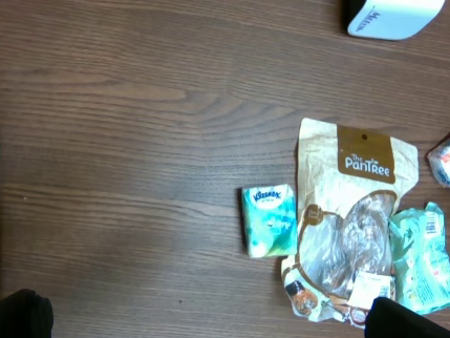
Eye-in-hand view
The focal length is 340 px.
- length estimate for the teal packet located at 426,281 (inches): 4.7
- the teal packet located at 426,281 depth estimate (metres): 0.390
